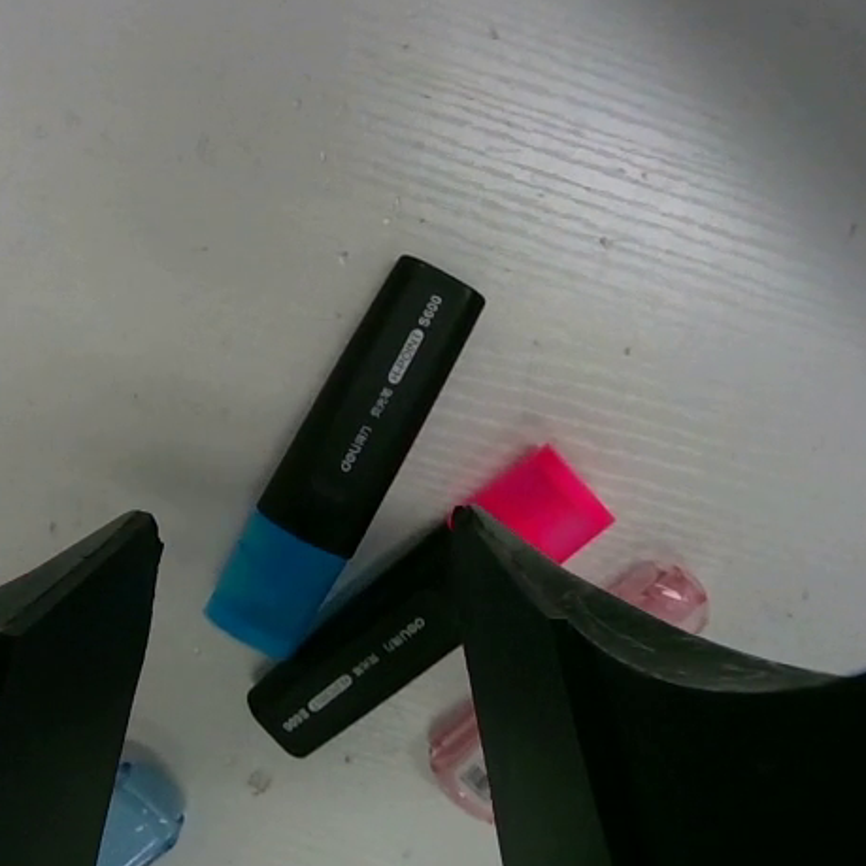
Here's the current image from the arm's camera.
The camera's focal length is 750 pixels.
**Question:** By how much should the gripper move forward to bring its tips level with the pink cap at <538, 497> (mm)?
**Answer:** 23

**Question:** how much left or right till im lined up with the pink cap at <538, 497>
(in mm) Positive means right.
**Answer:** 56

